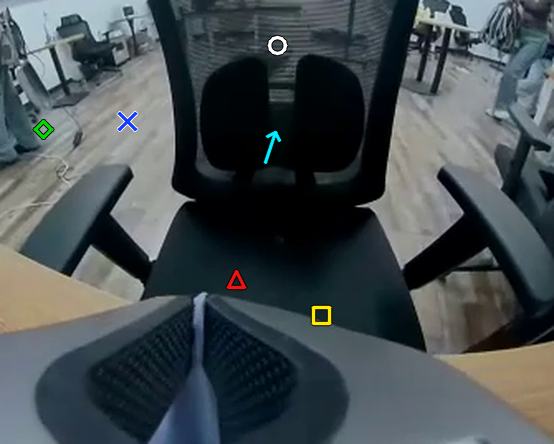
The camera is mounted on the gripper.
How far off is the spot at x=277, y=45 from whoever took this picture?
395 mm
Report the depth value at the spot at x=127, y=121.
1853 mm
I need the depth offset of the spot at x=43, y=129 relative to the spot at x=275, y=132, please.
1255 mm
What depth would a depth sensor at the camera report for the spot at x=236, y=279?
460 mm
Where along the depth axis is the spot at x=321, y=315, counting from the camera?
430 mm
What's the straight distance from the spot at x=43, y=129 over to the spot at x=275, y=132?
2799 mm
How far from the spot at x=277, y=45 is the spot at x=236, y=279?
435 mm
